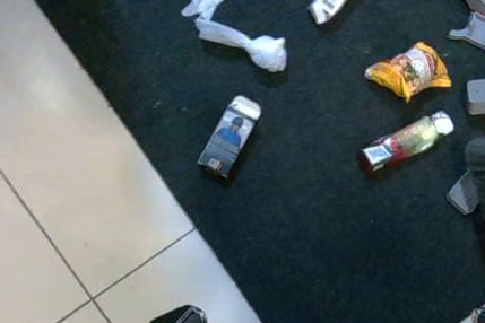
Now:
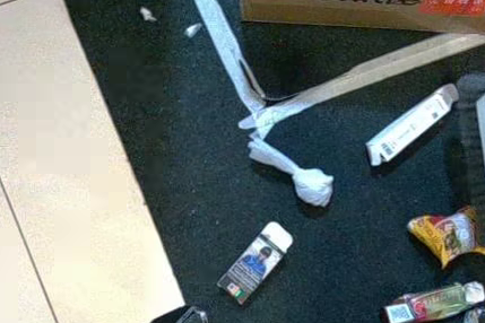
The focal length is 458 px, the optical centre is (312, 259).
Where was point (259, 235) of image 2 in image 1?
[227, 109]
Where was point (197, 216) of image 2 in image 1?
[162, 107]
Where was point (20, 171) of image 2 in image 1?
out of view
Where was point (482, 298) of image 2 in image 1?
[451, 128]
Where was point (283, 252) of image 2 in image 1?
[254, 119]
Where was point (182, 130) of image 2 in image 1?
[129, 29]
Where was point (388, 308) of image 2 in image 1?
[366, 150]
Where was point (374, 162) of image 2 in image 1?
[320, 19]
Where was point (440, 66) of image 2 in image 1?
out of view
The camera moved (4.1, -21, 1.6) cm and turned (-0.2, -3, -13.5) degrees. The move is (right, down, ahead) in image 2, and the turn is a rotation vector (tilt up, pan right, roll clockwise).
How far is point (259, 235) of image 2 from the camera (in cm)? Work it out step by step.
In image 1: (227, 109)
Lens distortion: small
With the camera's turn undone = (227, 109) rotated by (0.2, 3, 13.5) degrees = (289, 95)
Shift in y = 95 - 235 = -140 px
Pixels from centre = 95 - 259 = -164 px
Depth = (focal length * move down - pixels from centre * move ahead) / shift = (458 * (-21) - (-164) * 1.6) / (-140) = (-9618 - (-262.4)) / (-140) = -9355.6 / (-140) = 66.8 cm
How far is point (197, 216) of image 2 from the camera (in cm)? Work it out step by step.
In image 1: (162, 107)
Lens distortion: small
With the camera's turn undone = (162, 107) rotated by (0.2, 3, 13.5) degrees = (227, 80)
Shift in y = 80 - 216 = -136 px
Pixels from centre = 80 - 259 = -179 px
Depth = (focal length * move down - pixels from centre * move ahead) / shift = (458 * (-21) - (-179) * 1.6) / (-136) = (-9618 - (-286.4)) / (-136) = -9331.6 / (-136) = 68.6 cm
